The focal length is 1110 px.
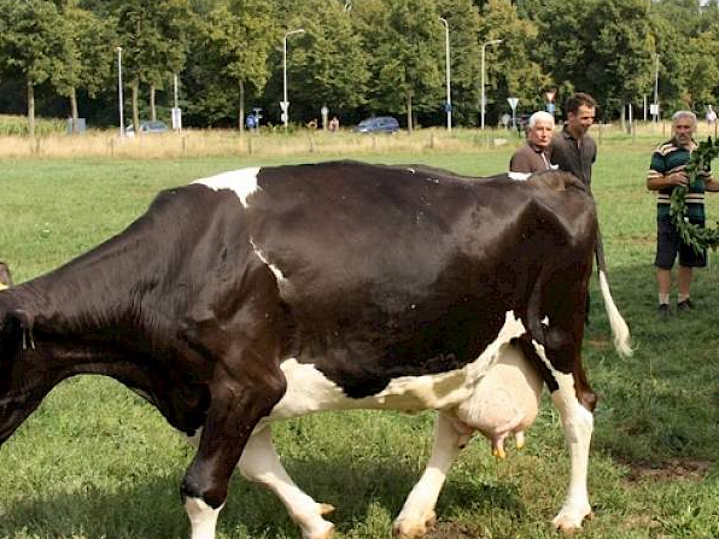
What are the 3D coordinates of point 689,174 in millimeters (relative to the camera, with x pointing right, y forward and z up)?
(3312, 11077, 957)

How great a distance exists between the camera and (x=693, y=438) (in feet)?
23.1

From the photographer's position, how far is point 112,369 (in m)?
4.93

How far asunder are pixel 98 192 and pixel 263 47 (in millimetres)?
33317

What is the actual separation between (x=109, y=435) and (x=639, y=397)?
3729mm

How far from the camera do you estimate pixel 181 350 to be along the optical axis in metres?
4.81

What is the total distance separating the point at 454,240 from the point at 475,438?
2.23 metres

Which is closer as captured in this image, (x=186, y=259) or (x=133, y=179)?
(x=186, y=259)

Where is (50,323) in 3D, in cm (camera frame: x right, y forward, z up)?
(-130, 472, -23)

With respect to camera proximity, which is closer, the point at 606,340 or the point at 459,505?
the point at 459,505

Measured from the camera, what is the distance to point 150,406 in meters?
8.04

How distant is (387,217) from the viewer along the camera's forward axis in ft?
17.2

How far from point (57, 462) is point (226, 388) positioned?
2488 millimetres

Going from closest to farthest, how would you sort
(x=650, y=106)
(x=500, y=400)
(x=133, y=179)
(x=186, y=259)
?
(x=186, y=259)
(x=500, y=400)
(x=133, y=179)
(x=650, y=106)

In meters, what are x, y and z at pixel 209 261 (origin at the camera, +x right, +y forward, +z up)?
(-0.65, 4.85, 0.04)

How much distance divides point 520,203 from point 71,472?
3.09 meters

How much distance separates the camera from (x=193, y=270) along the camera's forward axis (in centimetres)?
483

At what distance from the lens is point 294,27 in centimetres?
7662

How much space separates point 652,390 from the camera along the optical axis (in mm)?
8138

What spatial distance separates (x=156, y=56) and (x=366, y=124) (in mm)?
19174

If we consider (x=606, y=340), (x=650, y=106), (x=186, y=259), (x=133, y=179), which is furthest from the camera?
(x=650, y=106)

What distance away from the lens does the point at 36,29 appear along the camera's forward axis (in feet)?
173

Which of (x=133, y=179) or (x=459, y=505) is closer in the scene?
(x=459, y=505)
